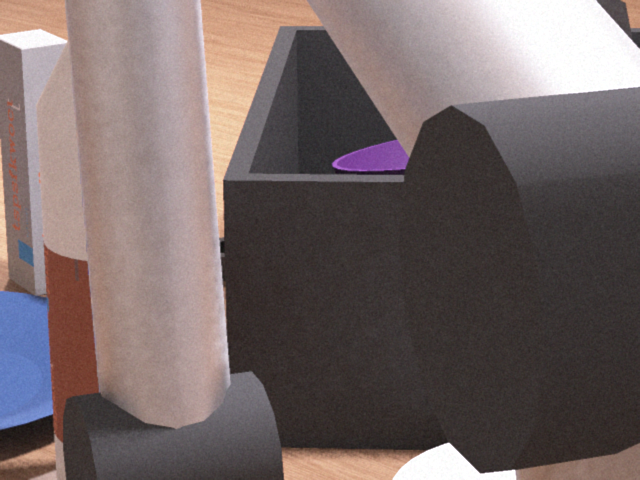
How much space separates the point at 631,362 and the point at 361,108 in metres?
1.170

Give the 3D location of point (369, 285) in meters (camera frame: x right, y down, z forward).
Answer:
(0.029, 0.027, 1.213)

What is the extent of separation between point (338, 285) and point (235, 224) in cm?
7.1

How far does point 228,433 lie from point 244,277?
0.281 m

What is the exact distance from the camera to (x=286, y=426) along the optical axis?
49.06 inches

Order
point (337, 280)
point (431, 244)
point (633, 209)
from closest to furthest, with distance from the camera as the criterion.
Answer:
point (633, 209) → point (431, 244) → point (337, 280)

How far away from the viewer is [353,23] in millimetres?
538

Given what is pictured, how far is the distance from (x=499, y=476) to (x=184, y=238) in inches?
13.44

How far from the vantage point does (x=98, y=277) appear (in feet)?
3.084

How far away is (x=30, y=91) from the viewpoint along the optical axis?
145.6 cm

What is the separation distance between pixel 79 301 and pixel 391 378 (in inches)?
8.34

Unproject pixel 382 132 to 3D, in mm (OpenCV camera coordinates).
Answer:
(48, -83, 1583)

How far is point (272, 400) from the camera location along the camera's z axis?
1.241 m

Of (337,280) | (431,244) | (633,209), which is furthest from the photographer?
(337,280)

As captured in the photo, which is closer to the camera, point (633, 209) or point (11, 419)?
point (633, 209)

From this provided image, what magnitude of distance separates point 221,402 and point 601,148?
1.797 ft

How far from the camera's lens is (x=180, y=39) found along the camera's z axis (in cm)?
92.1

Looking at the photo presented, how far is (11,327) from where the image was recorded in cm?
141.6

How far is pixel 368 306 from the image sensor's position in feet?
3.994

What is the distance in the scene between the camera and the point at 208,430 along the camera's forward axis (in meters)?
0.941

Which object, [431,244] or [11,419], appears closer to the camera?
[431,244]

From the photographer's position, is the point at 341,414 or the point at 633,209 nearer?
the point at 633,209

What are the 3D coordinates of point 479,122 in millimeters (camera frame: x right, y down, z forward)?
(33, -24, 425)
